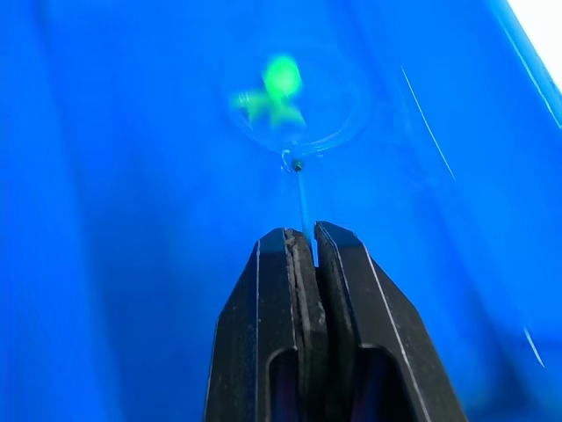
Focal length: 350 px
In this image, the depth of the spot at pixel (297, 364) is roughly 5.5 cm.
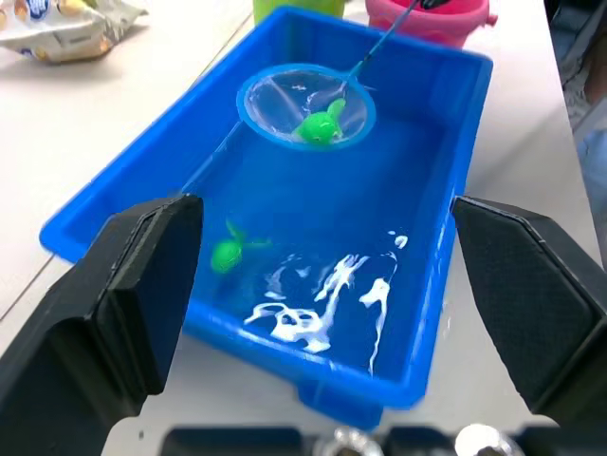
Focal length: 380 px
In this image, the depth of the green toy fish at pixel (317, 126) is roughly 21.2 cm.
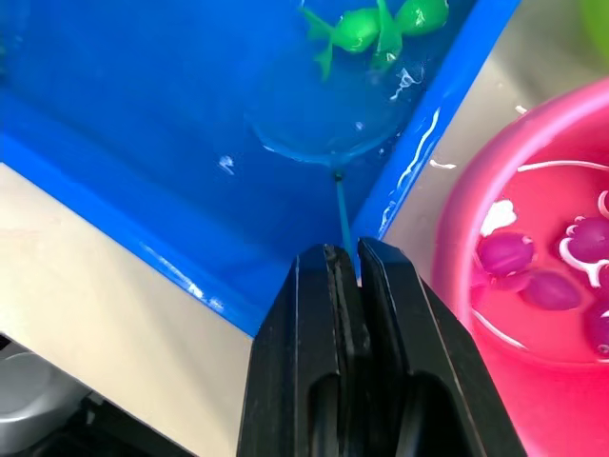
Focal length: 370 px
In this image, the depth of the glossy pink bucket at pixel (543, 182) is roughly 15.7 cm.
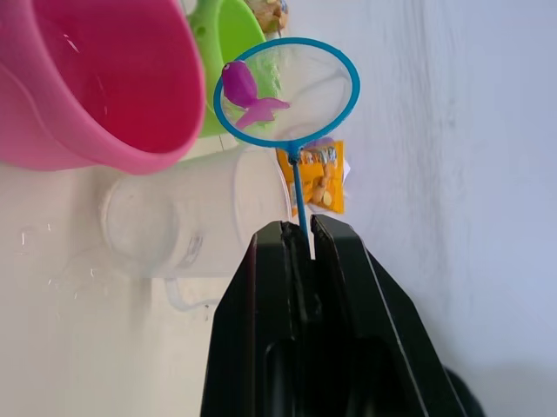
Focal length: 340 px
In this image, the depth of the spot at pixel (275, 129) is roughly 16.8 cm.
